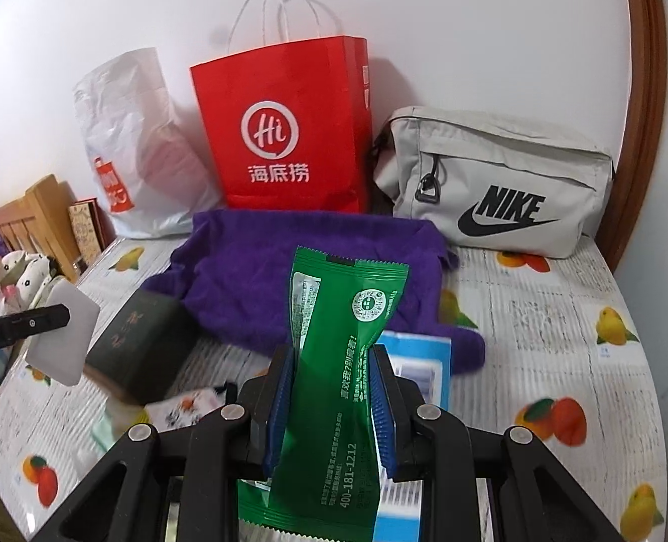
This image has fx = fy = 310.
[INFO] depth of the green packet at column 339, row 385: 0.106 metres
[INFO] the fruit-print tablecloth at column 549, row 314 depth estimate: 0.299 metres
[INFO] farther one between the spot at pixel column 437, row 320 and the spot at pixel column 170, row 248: the spot at pixel column 170, row 248
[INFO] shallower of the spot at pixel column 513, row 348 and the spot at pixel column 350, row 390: the spot at pixel column 350, row 390
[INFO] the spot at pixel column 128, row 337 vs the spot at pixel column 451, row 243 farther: the spot at pixel column 451, row 243
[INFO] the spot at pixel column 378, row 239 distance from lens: 0.410 metres
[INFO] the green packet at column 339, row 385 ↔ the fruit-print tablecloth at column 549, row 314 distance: 0.319 metres
